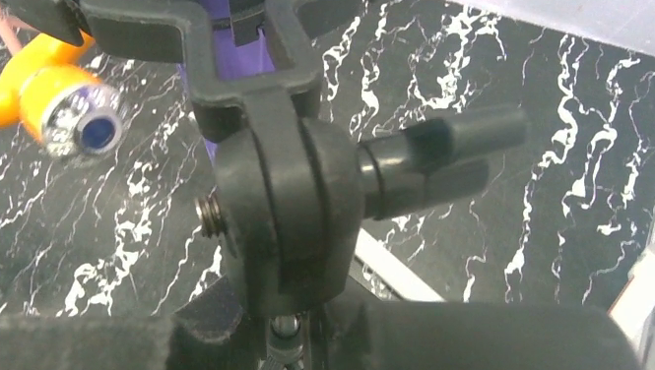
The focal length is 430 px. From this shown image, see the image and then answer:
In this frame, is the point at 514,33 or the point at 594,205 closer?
the point at 594,205

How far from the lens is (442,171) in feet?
0.23

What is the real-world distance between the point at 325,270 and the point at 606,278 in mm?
474

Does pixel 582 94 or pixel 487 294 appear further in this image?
pixel 582 94

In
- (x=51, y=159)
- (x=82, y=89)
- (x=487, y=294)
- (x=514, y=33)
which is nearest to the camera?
(x=82, y=89)

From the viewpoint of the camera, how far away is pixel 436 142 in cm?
6.7

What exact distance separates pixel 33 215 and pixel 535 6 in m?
0.65

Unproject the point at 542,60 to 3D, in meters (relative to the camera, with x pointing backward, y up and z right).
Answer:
(-0.533, 0.150, 0.257)

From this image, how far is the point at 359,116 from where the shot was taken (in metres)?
0.51

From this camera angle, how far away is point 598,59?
0.53m

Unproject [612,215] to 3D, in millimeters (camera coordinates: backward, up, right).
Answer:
(-465, -31, 295)

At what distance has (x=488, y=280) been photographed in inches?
17.48

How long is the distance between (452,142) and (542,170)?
470mm

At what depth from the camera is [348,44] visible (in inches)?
21.61

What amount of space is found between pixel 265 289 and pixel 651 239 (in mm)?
517

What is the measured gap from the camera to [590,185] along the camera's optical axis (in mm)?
477

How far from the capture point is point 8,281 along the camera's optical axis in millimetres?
450
